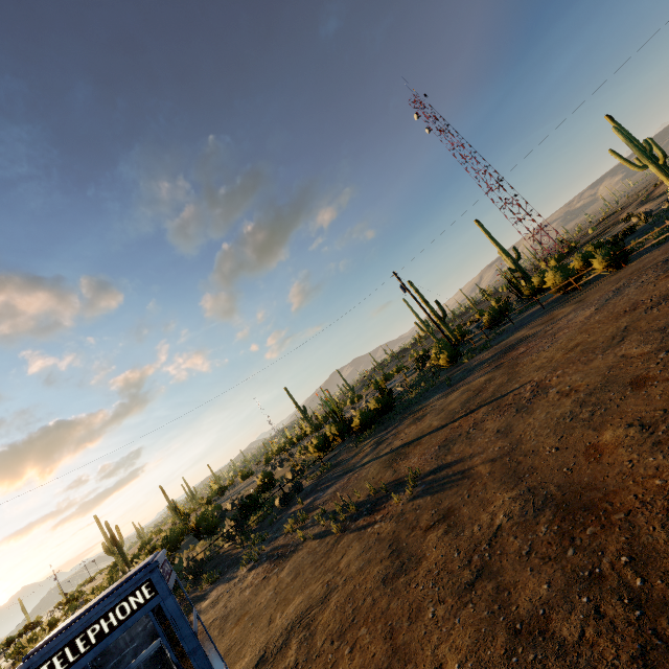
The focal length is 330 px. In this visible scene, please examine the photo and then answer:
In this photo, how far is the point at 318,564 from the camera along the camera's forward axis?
8.11 m

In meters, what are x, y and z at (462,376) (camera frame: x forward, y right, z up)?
(18.47, 7.07, -2.34)

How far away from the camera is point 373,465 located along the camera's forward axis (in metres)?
13.2

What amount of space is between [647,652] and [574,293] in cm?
2205

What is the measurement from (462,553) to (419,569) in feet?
2.66

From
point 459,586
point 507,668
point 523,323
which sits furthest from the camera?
point 523,323

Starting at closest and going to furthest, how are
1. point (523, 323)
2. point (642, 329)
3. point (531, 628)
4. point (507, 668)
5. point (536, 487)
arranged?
1. point (507, 668)
2. point (531, 628)
3. point (536, 487)
4. point (642, 329)
5. point (523, 323)

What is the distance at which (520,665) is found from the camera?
9.93ft

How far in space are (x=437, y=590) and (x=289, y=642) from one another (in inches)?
126

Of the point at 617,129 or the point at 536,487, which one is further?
the point at 617,129

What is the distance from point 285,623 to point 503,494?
4.88 m

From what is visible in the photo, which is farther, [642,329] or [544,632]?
[642,329]

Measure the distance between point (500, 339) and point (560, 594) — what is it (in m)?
20.8

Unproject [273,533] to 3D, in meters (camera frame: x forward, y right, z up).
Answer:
(13.85, -2.53, -8.25)

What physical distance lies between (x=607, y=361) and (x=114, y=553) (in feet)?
178

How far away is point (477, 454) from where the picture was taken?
782cm

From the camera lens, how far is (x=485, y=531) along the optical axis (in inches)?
201

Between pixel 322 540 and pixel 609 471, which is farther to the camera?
pixel 322 540

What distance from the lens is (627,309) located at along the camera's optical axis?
9898mm

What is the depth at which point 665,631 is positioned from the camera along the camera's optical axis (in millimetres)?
2590

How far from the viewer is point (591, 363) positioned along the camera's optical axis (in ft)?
26.7

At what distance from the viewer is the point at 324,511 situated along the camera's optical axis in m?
11.6

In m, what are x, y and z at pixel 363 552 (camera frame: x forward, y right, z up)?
(7.12, 0.61, -4.64)
